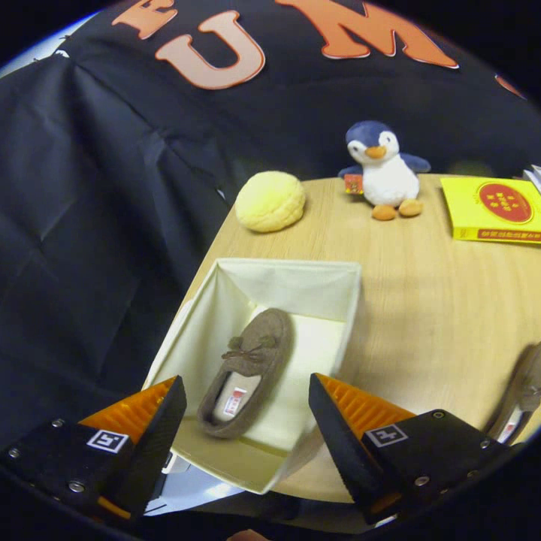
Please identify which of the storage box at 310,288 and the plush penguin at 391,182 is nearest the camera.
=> The storage box.
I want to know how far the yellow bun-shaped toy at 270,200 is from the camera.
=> 47.8 cm.
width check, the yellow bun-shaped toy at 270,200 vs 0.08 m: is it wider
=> Yes.
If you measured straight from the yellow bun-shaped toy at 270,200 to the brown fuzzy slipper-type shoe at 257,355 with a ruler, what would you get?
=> 34.5 cm.
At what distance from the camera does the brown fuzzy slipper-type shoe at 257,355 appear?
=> 32.4 cm.
